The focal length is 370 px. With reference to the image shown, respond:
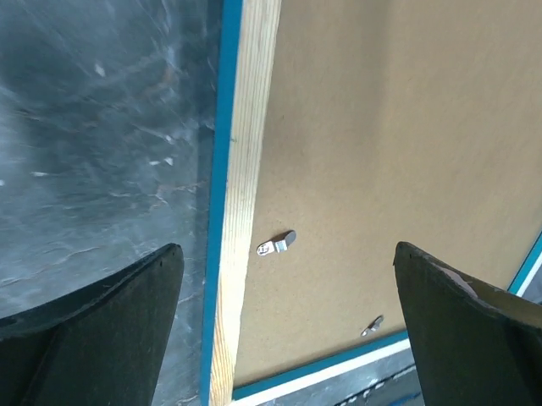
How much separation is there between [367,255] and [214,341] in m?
0.115

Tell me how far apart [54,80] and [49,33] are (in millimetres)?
15

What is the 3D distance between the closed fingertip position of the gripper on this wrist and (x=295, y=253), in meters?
0.072

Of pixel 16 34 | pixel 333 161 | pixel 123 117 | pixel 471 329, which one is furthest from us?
pixel 333 161

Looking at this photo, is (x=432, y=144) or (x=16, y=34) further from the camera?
(x=432, y=144)

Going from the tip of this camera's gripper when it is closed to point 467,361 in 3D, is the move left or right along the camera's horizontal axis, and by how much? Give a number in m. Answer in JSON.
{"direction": "right", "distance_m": 0.040}

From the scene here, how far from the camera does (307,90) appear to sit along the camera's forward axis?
168mm

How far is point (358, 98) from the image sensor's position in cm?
18.2

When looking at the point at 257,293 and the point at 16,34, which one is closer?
the point at 16,34

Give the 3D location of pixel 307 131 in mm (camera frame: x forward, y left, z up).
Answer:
(180, -18, 35)

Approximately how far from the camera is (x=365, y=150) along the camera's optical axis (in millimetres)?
201

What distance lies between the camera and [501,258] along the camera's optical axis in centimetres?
34.4

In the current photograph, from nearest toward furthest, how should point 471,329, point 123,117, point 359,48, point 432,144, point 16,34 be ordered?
point 471,329 < point 16,34 < point 123,117 < point 359,48 < point 432,144

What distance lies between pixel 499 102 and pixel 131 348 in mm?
247

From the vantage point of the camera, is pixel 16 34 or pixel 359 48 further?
pixel 359 48

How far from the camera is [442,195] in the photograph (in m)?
0.251

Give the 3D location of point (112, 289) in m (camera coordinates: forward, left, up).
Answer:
(0.097, 0.041, -0.023)

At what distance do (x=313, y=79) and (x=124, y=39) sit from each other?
0.079 metres

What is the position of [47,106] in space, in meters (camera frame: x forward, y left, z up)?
(0.131, 0.078, 0.033)

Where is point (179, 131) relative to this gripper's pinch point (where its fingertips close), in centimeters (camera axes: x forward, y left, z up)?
(0.5, 4.4, 4.9)

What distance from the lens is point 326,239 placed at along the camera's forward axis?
0.742 ft

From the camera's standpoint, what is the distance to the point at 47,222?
0.151 m

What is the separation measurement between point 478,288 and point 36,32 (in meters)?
0.151

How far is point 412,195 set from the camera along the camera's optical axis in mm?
238

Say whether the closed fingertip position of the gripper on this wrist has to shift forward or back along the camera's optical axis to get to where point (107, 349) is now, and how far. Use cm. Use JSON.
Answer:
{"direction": "back", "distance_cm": 5.9}

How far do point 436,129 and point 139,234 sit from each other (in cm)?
17.7

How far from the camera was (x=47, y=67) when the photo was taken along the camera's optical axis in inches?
4.94
